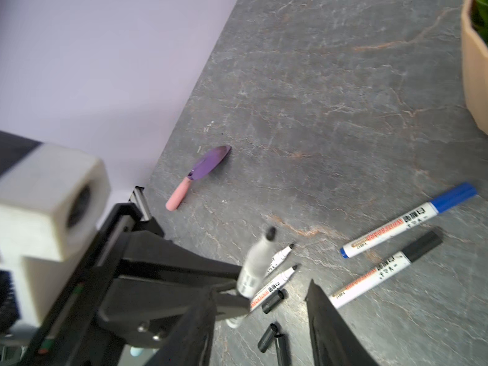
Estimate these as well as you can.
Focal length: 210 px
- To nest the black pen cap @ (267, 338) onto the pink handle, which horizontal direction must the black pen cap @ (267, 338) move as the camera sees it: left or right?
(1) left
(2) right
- (1)
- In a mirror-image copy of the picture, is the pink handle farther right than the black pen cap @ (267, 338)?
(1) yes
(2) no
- (1)
